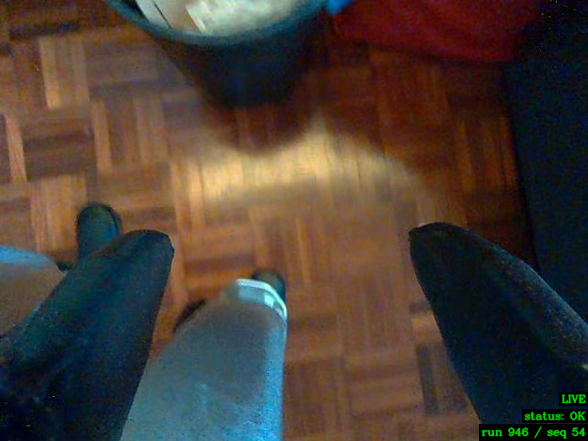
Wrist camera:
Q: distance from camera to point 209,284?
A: Around 62.9 cm
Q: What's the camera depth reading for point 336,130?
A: Around 62.7 cm
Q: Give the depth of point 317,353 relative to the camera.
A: Around 63.9 cm
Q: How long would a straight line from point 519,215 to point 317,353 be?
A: Around 42.8 cm
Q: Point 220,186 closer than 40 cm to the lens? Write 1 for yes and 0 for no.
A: 0
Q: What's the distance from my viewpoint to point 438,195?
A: Around 63.9 cm
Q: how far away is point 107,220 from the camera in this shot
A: Around 60.1 cm
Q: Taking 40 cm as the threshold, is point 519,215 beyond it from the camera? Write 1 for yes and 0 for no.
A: 1
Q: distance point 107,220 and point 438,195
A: Around 55.9 cm
